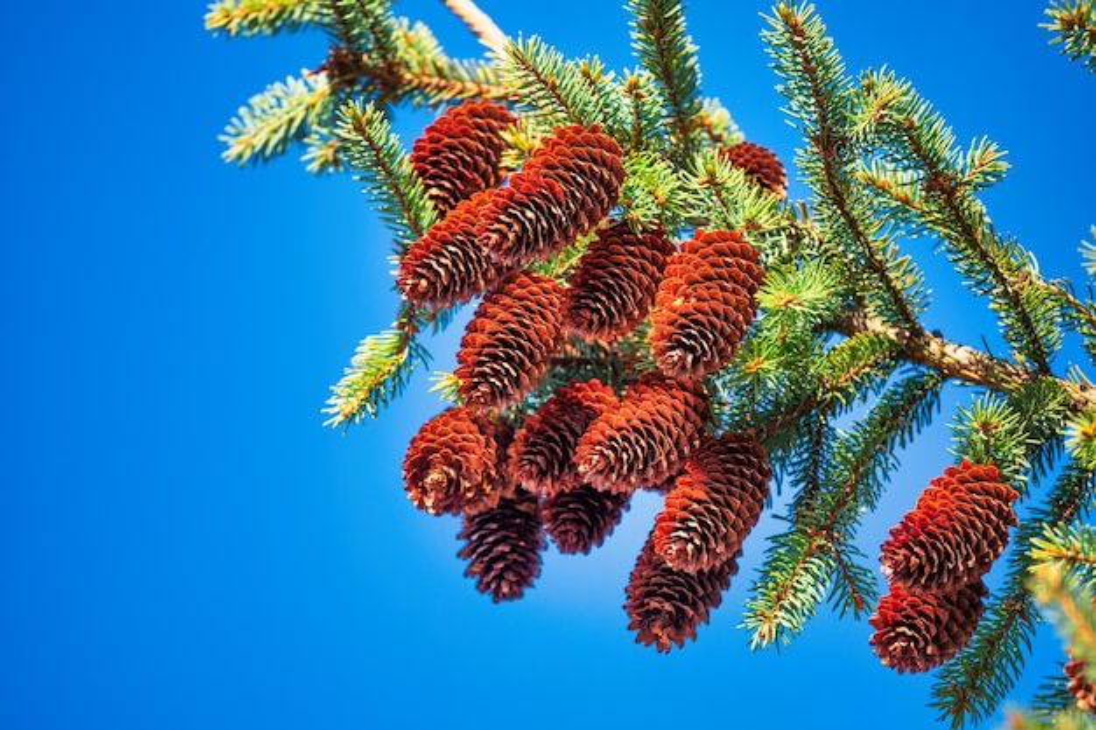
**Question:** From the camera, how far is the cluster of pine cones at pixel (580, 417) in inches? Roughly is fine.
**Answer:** 45 inches

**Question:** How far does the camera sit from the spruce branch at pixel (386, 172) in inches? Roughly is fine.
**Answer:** 45 inches

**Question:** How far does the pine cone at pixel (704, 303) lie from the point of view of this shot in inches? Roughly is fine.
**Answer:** 42 inches

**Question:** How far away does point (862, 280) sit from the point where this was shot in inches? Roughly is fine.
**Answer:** 45 inches

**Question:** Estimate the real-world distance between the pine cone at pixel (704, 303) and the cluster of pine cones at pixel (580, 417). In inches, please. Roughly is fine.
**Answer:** 4 inches

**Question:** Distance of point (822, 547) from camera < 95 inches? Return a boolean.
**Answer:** true

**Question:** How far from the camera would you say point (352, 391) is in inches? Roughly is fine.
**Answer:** 46 inches

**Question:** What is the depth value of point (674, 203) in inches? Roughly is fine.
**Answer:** 45 inches

